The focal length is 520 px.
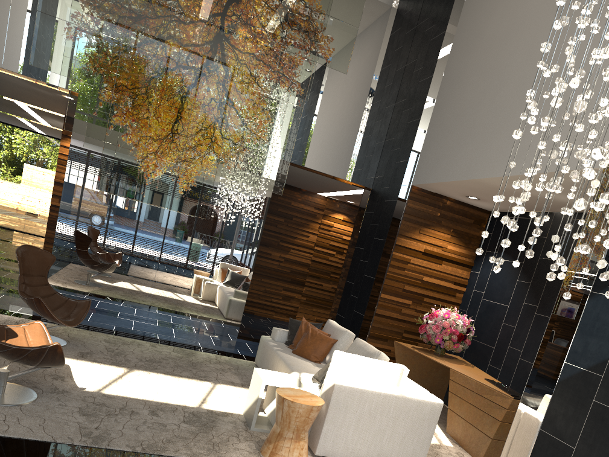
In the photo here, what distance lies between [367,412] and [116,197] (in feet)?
16.7

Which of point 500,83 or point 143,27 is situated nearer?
point 500,83

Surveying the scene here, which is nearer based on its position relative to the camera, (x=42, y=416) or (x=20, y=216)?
(x=42, y=416)

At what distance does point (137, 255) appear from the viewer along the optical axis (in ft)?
25.2

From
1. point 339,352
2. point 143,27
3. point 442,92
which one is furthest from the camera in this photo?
point 442,92

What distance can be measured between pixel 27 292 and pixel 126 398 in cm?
183

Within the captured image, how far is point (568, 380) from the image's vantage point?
3769 millimetres

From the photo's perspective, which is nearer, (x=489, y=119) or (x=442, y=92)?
(x=489, y=119)

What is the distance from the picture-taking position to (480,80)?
6.42 metres

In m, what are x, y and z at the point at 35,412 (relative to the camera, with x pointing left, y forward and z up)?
(1.93, 3.55, -1.29)

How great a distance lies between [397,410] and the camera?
411 cm

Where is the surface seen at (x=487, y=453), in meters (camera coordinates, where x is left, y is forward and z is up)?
(-1.85, 4.86, -2.21)

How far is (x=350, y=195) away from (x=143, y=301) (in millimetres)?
4415

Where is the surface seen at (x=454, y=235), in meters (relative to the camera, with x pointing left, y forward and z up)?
(-2.10, 7.49, -0.10)

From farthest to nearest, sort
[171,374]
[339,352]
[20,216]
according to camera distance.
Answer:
[20,216] > [171,374] > [339,352]

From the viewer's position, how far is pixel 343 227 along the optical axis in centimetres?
1160

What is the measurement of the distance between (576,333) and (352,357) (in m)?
1.72

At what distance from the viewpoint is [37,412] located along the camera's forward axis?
140 inches

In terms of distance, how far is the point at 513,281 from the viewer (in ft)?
21.9

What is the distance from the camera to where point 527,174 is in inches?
108

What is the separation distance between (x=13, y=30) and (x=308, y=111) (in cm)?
389

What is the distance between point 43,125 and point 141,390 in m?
10.3

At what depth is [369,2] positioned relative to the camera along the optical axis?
27.8 feet
